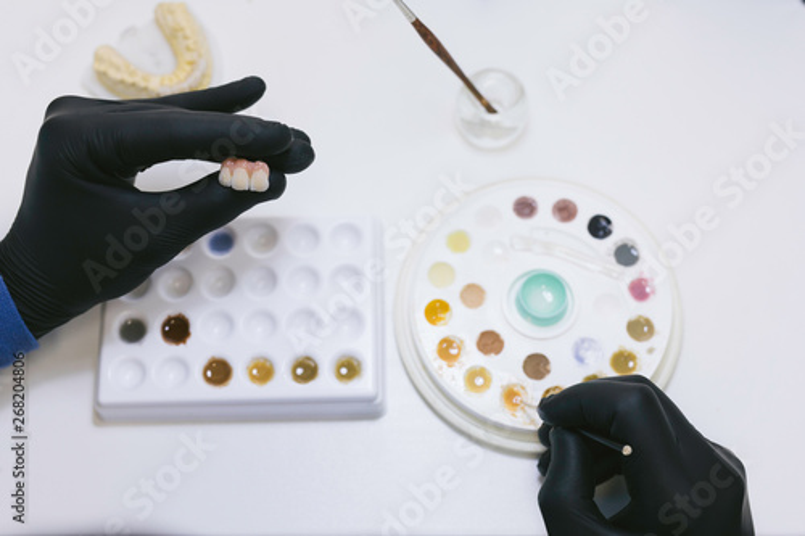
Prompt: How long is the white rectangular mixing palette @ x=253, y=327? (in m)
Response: 0.159

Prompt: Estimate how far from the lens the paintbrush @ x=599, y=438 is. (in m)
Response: 0.568

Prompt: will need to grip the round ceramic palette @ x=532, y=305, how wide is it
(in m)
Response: 0.150

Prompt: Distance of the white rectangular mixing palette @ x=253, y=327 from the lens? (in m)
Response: 0.621

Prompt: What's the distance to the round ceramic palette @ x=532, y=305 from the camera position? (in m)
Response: 0.615

